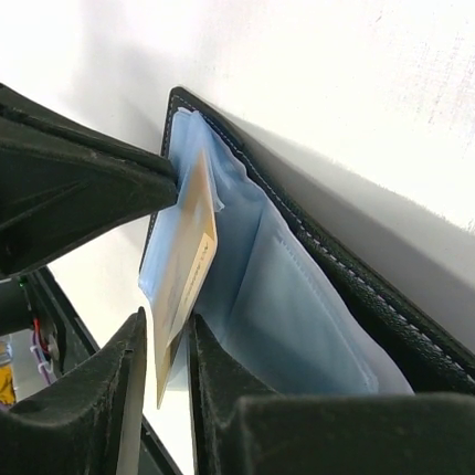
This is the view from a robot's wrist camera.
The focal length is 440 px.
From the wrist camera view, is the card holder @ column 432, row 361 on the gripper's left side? no
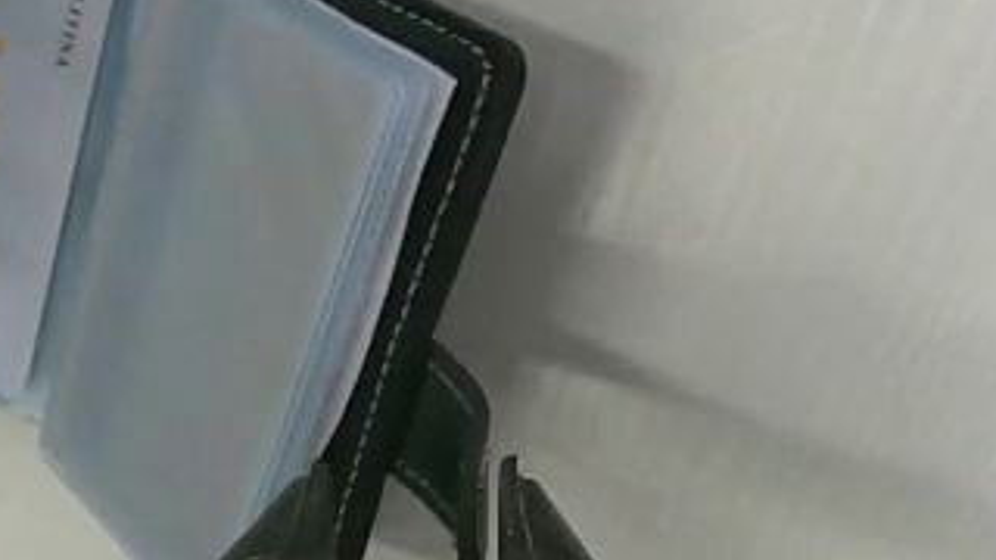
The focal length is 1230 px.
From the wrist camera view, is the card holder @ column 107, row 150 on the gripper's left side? yes
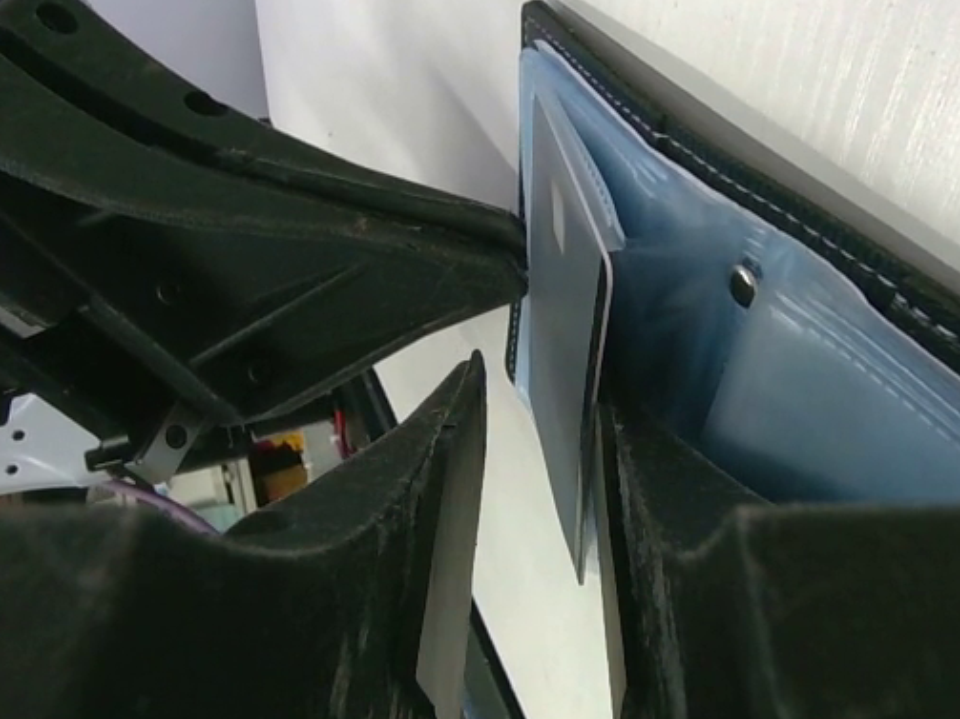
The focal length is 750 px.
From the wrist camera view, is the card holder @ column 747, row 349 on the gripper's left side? no
